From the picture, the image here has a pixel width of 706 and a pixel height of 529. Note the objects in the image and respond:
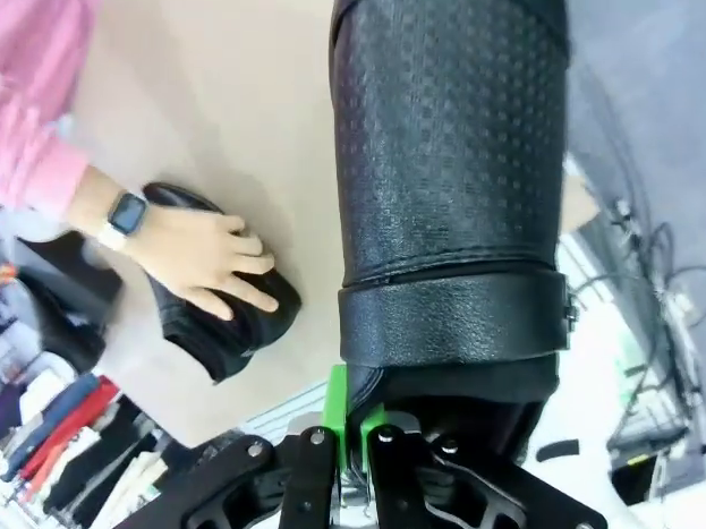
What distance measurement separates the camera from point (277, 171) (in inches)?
17.58

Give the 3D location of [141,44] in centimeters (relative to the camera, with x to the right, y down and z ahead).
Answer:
(-26.0, -27.3, 41.0)

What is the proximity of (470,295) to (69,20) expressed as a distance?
591 millimetres

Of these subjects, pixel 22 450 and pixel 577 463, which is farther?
pixel 22 450

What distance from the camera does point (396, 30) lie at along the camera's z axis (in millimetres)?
91

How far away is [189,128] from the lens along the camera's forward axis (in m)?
0.46

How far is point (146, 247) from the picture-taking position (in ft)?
1.31

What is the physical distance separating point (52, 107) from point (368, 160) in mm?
603

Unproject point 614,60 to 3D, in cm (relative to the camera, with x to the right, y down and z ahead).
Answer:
(73.1, -57.4, 88.6)

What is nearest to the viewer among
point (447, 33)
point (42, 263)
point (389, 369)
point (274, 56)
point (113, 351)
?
point (447, 33)

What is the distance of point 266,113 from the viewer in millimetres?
410

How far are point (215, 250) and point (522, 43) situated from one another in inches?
15.75

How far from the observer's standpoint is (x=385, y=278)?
0.10 meters

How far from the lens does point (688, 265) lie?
42.20 inches

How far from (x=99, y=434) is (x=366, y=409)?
1987 mm

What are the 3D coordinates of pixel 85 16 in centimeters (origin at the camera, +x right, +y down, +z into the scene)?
(-35.7, -33.7, 39.6)

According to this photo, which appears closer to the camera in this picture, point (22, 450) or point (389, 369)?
point (389, 369)

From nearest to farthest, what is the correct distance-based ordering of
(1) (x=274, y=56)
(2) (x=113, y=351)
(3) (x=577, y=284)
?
(1) (x=274, y=56), (3) (x=577, y=284), (2) (x=113, y=351)

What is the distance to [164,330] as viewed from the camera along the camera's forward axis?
1.757ft

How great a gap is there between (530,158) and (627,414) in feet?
2.00

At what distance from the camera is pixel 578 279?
0.52 metres

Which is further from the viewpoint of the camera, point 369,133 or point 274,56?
point 274,56

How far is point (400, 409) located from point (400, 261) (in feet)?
0.15
